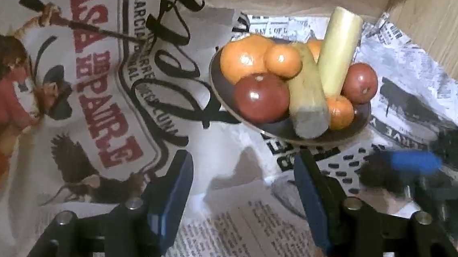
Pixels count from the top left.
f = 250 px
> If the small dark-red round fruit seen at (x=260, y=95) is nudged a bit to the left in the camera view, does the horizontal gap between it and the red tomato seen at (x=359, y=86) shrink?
no
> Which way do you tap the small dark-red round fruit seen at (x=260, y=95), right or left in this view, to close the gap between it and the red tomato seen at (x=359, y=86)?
right
